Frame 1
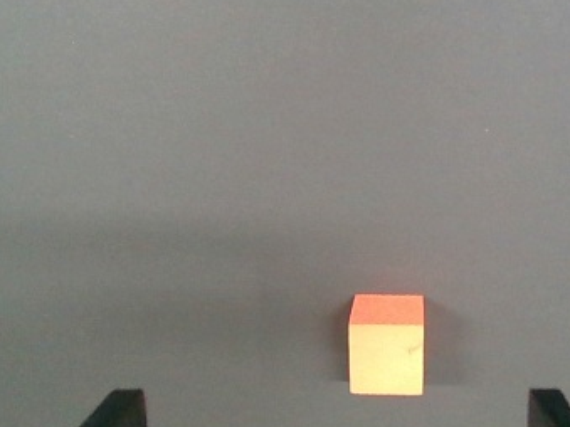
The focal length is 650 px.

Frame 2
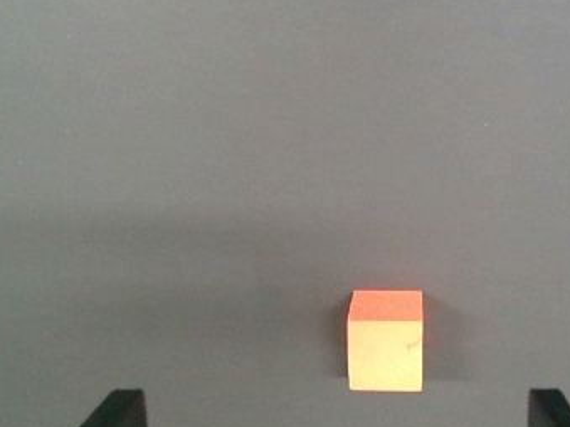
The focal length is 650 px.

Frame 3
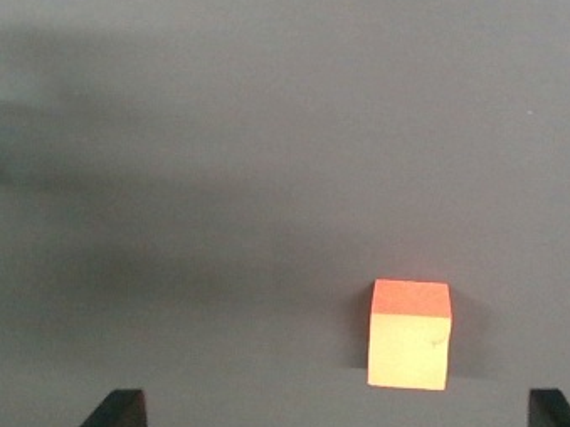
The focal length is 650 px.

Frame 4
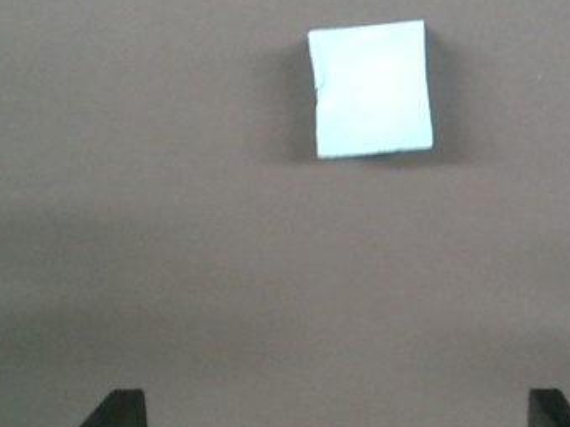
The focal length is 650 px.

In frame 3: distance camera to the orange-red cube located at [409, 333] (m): 0.50
